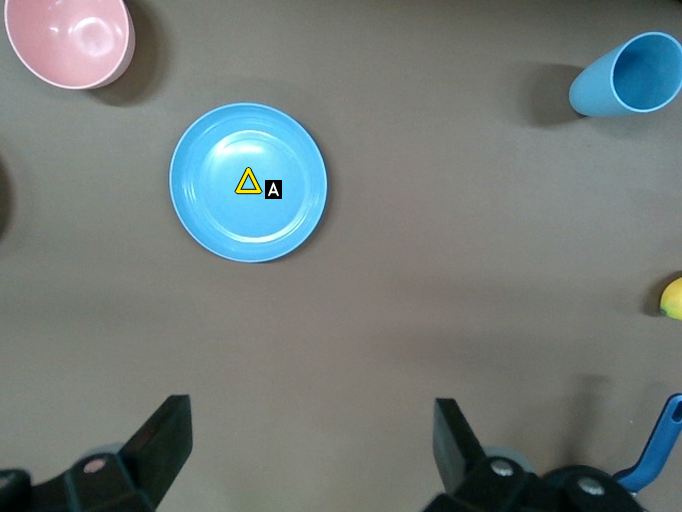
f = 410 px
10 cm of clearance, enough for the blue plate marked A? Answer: No.
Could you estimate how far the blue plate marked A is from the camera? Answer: 53.8 cm.
